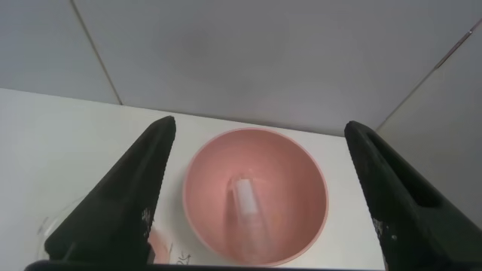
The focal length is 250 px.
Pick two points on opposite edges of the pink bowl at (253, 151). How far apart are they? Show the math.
Physical span ≈ 14.5 cm
Edges: (183, 197), (327, 197)
Span in pixels = 327 - 183 = 144 px
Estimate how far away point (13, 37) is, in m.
0.299
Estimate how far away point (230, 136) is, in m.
0.291
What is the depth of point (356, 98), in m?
0.326
